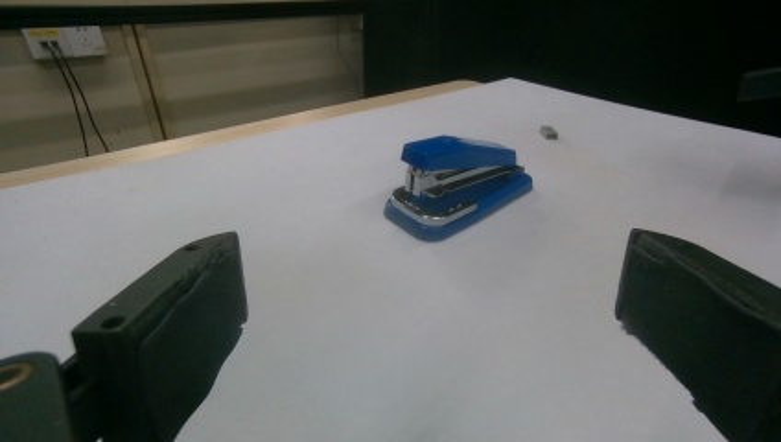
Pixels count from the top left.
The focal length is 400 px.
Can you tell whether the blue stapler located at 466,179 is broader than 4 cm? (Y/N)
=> Y
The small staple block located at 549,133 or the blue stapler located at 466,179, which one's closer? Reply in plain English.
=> Comparing the blue stapler located at 466,179 with the small staple block located at 549,133, the nearer to the camera is the blue stapler.
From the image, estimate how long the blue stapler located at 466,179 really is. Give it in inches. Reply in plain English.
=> The longest measurement of the blue stapler located at 466,179 is around 4.2 in.
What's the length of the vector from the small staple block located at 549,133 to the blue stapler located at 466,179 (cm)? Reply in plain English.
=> The estimated distance from the blue stapler located at 466,179 to the small staple block located at 549,133 is 20.8 cm.
